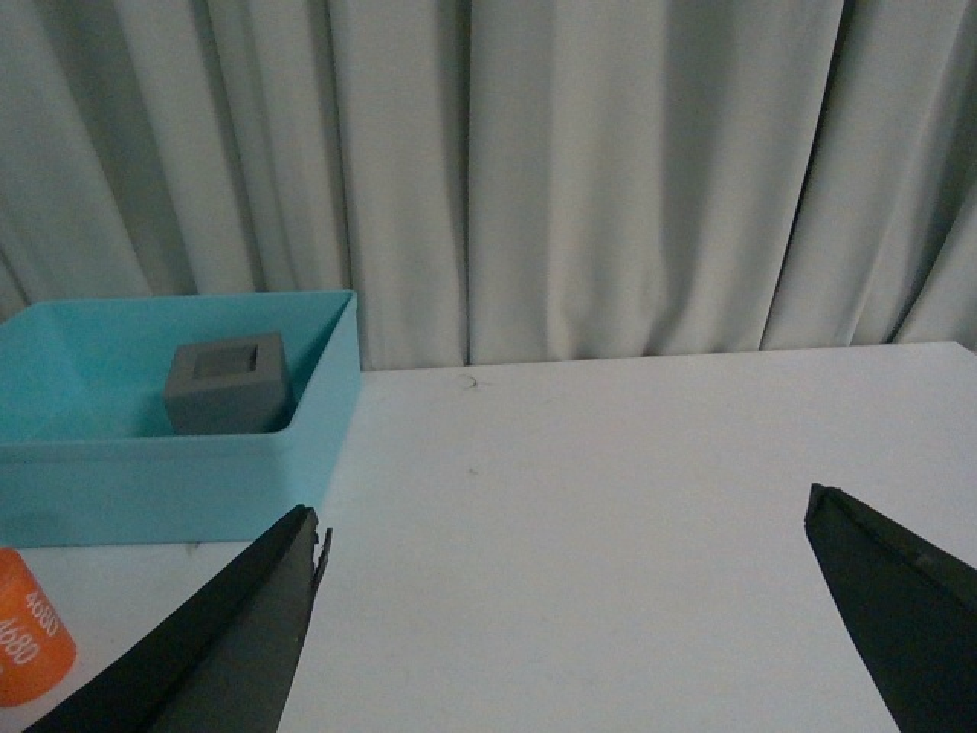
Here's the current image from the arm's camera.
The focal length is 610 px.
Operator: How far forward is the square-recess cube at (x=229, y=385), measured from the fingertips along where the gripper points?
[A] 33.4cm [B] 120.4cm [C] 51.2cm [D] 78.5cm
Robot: A
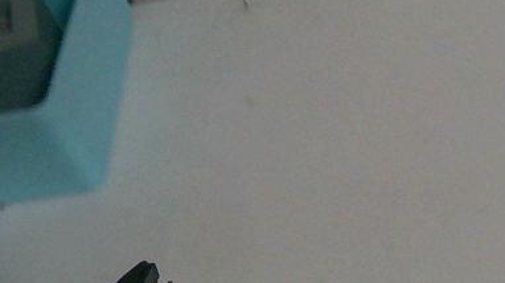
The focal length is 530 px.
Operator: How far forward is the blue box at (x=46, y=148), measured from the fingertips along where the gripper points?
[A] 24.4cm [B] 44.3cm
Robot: A
